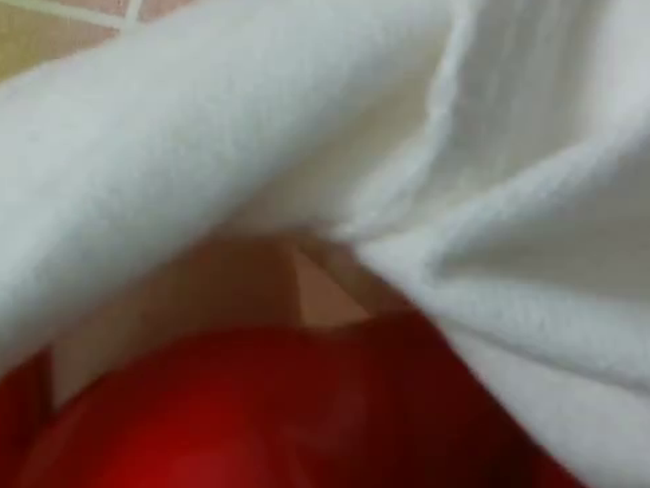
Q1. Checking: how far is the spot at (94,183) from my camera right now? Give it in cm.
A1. 9.7 cm

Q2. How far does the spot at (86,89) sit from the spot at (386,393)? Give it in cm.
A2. 3.7 cm

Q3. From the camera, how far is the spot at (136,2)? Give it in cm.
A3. 27.9 cm

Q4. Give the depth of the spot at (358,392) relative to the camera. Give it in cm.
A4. 10.7 cm

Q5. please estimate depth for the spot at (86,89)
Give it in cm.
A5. 10.1 cm

